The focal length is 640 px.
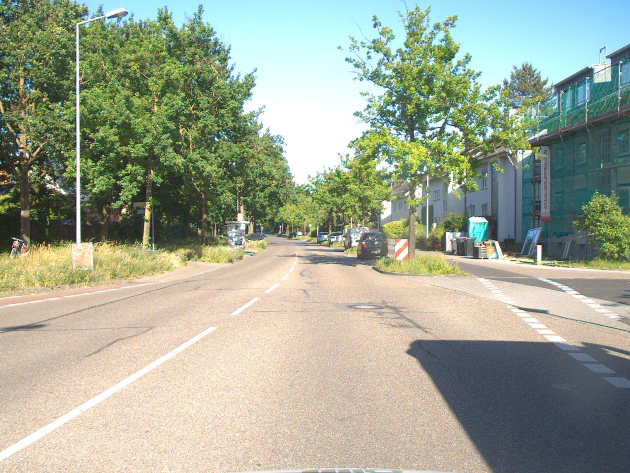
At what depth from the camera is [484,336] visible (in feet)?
31.4

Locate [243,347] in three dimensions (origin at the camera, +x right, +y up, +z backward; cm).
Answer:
(-96, -141, -850)

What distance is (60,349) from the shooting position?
28.5 feet

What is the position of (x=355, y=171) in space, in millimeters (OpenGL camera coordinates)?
(3023, 4661, -47624)

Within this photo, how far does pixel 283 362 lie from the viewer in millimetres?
7641

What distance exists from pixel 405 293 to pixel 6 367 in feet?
34.6

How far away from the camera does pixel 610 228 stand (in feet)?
82.6

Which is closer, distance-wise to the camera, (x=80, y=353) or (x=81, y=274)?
(x=80, y=353)

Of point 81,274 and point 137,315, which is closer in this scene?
point 137,315

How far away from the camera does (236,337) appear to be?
922 centimetres

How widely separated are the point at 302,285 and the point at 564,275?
346 inches

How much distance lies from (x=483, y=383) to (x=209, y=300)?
8921 millimetres

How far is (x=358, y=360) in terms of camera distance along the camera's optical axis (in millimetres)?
7747

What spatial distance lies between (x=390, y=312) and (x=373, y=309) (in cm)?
61

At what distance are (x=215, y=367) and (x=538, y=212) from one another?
3403cm

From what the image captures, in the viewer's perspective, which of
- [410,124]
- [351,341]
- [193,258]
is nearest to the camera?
[351,341]

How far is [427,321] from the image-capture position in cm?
1118

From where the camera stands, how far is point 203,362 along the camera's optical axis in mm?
7605

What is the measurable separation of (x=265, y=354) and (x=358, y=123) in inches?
715

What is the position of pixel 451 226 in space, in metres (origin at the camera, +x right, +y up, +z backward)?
(9.97, 0.70, -46.39)

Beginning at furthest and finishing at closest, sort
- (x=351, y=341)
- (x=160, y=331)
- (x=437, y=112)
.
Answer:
(x=437, y=112) > (x=160, y=331) > (x=351, y=341)

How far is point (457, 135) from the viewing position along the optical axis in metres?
24.6

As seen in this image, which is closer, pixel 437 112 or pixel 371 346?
pixel 371 346
